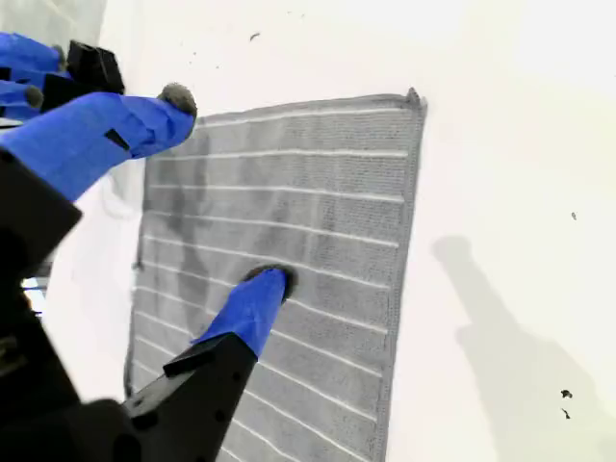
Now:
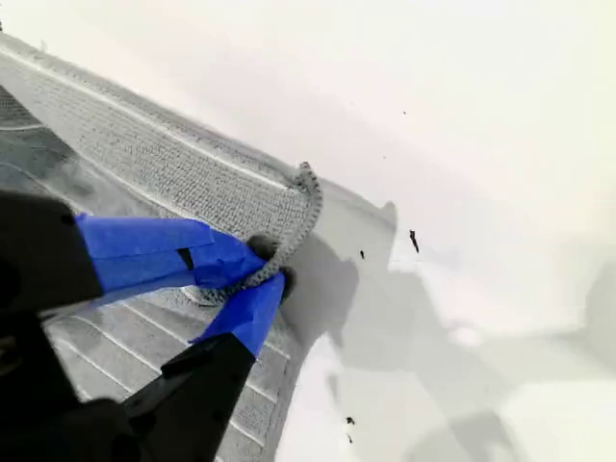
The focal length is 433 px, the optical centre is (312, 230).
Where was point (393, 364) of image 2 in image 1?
out of view
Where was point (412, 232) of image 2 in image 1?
out of view
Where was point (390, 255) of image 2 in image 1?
out of view
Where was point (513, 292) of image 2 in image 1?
out of view
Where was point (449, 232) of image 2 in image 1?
out of view
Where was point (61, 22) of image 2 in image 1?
[288, 86]
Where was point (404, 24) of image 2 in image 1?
out of view
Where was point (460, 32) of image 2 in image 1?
out of view
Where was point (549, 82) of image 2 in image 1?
out of view
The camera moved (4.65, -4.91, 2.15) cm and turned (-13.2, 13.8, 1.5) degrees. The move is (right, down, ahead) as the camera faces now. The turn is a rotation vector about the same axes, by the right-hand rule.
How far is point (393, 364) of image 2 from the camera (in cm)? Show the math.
Match in image 1: out of view, so can't triangulate
Estimated depth: about 17.7 cm
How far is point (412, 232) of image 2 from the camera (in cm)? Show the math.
Match in image 1: out of view, so can't triangulate
Estimated depth: about 16.0 cm
